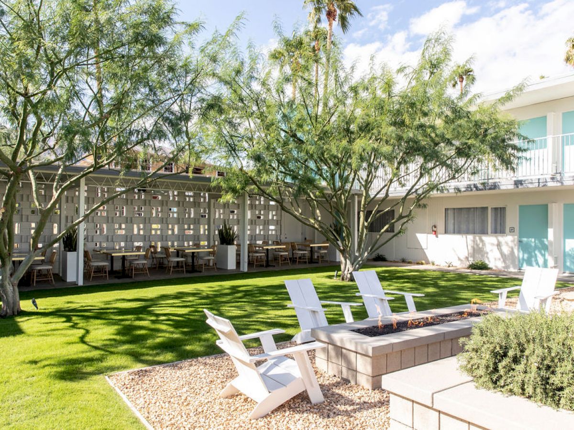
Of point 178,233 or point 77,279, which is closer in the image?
point 77,279

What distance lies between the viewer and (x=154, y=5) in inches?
282

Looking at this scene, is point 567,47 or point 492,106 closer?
point 492,106

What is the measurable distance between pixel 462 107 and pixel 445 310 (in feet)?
18.7

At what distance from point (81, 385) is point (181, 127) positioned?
4806 mm

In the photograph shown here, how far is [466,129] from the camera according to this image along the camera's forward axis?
32.3 ft

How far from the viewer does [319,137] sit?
386 inches

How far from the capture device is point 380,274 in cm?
1389

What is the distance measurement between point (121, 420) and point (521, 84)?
1127 centimetres

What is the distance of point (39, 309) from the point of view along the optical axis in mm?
7938

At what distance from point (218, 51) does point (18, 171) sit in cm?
415

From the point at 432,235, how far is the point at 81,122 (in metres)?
14.3

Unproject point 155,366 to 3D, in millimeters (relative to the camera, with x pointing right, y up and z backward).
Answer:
(-1482, -1714, -4801)

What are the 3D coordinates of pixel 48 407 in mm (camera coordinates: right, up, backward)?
(-2091, -1688, -3729)

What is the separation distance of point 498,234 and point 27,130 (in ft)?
47.7

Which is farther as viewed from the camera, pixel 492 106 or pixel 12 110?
pixel 492 106

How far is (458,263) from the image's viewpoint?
1641 cm

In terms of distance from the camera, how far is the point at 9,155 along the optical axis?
959 cm

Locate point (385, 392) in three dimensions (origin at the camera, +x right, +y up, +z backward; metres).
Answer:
(0.94, -1.70, -4.07)

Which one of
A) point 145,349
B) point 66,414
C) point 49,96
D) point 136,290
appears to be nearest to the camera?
point 66,414

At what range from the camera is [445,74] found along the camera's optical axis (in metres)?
10.0

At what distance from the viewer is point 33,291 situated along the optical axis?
10047 mm

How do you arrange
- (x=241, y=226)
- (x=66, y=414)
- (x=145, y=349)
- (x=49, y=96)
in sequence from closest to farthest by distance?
(x=66, y=414) → (x=145, y=349) → (x=49, y=96) → (x=241, y=226)
